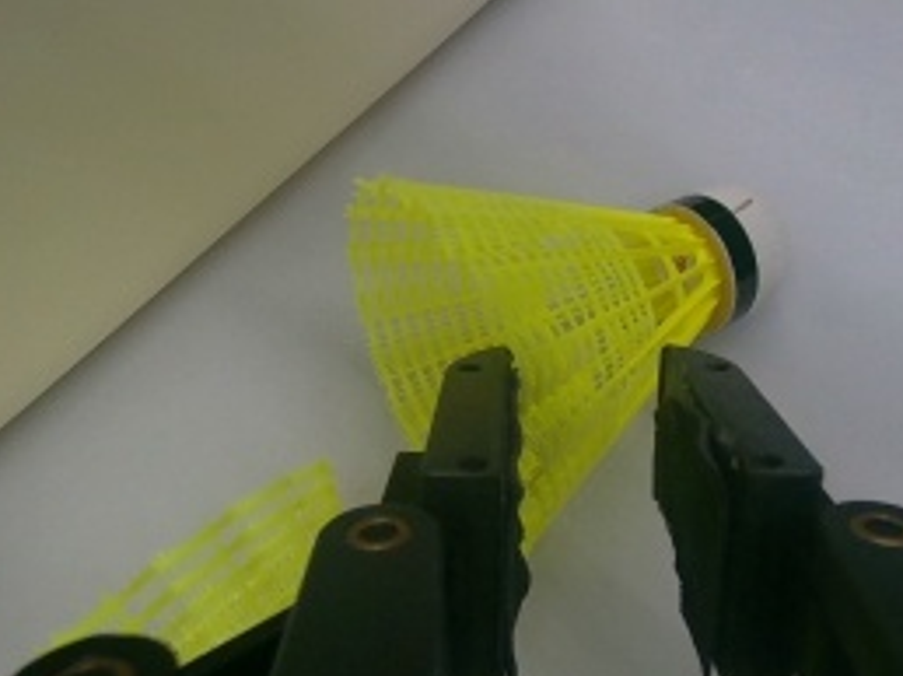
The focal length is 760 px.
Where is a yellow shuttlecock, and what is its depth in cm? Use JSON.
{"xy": [572, 281], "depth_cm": 11.1}
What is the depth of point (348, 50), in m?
0.157
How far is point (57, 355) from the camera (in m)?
0.146
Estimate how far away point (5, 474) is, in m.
0.152
